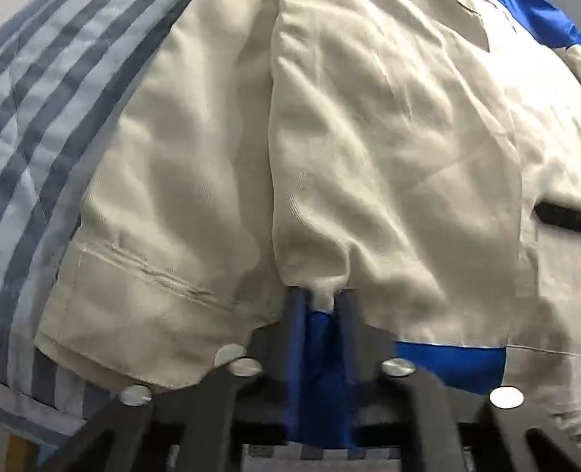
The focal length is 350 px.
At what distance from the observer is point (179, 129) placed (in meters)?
0.144

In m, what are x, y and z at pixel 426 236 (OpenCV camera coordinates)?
(0.062, 0.001, 0.153)

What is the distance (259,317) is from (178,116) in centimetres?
9.2

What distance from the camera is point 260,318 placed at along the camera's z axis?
13.5 cm

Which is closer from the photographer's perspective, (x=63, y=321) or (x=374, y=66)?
(x=63, y=321)

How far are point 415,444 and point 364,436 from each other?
0.046ft

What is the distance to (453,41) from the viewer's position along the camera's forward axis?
0.652 feet

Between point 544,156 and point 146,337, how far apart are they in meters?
0.355

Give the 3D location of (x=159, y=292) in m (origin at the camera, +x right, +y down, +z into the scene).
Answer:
(-0.050, 0.022, 0.127)

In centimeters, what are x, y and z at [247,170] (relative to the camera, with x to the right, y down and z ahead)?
(-1.9, -2.8, 14.9)

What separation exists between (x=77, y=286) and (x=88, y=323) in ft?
0.044

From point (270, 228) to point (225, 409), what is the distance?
3.36 inches

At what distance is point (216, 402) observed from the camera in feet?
0.231

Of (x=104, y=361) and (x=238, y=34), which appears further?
(x=238, y=34)

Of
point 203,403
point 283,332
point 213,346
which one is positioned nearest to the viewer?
point 203,403

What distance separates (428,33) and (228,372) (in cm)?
22.5

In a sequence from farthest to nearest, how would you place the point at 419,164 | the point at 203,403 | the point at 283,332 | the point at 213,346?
1. the point at 419,164
2. the point at 213,346
3. the point at 283,332
4. the point at 203,403

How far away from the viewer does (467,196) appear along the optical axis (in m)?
0.158

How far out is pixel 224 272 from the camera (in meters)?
0.137

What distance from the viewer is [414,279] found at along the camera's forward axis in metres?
0.142

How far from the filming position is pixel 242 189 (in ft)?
0.478

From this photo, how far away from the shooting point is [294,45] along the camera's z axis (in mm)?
159

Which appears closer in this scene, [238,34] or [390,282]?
[390,282]
